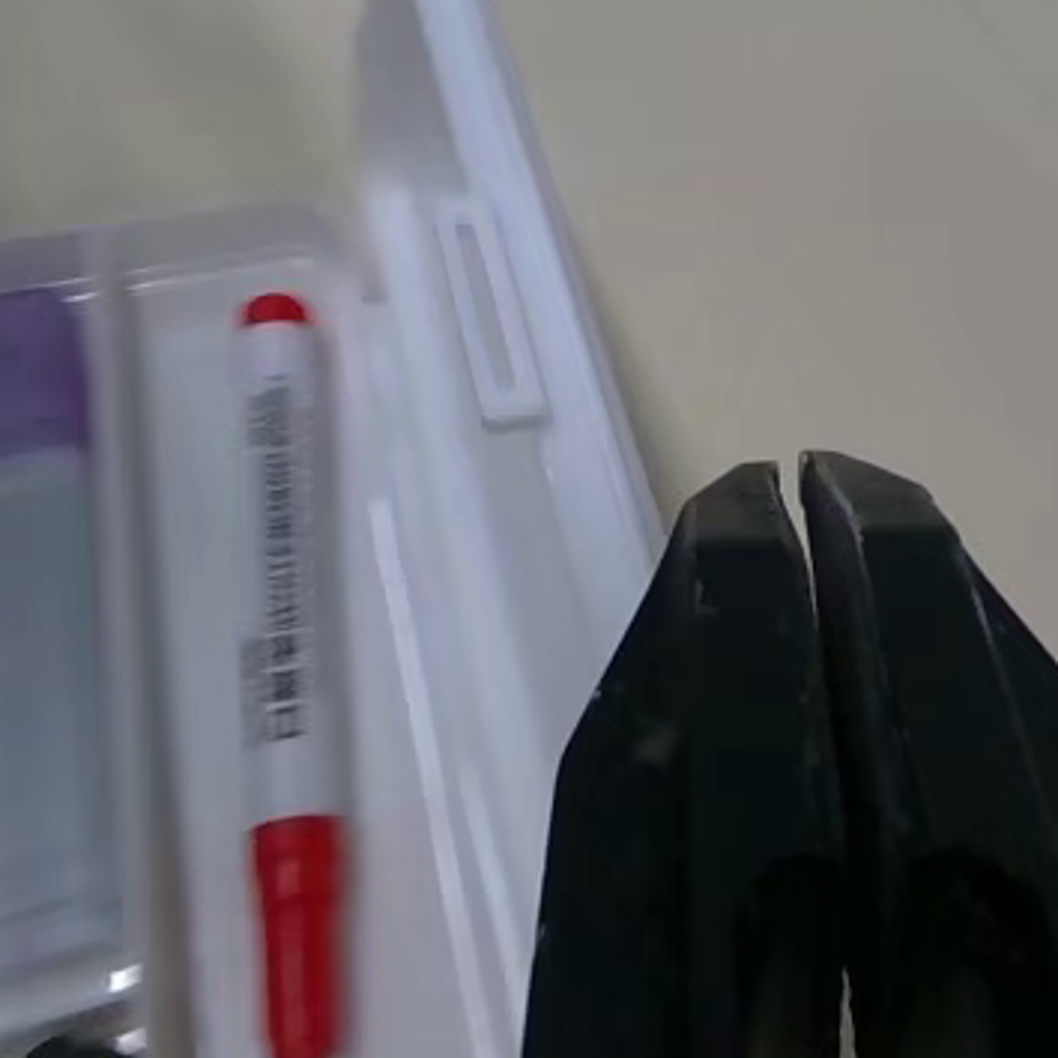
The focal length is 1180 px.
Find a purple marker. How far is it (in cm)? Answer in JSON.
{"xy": [22, 862], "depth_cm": 17.4}
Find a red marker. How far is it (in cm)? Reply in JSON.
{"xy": [294, 823], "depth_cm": 17.5}
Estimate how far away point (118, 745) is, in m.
0.183
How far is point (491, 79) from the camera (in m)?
0.141
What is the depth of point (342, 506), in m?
0.209
